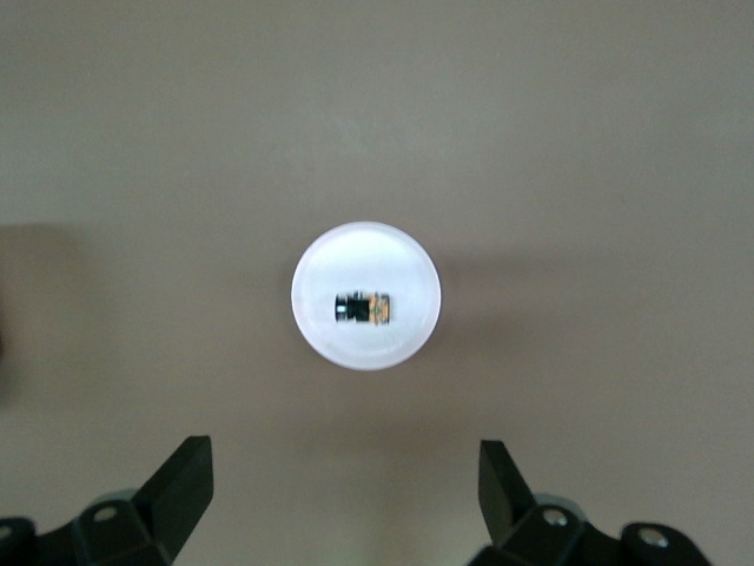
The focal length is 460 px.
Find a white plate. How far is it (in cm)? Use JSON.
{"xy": [359, 256], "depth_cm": 56.6}
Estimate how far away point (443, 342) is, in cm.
58.8
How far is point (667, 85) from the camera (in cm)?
51.7
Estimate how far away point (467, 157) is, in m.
0.54
